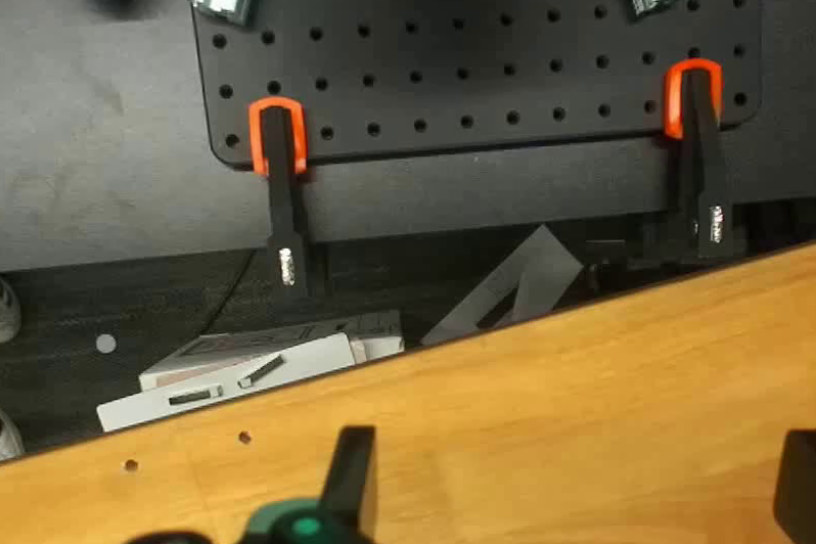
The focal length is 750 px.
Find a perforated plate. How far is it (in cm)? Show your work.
Pixel: (423, 74)
Edge pixels: (203, 85), (759, 43)
Size in the image = √((759 − 203)² + (85 − 43)²) = 558 px
Actual size ≈ 31.4 cm
Distance = focal length × actual size / size in the image = 750 × 31.4 / 558 = 42.2 cm
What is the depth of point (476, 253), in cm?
127.9
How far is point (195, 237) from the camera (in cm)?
43.4
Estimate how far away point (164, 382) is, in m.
0.939
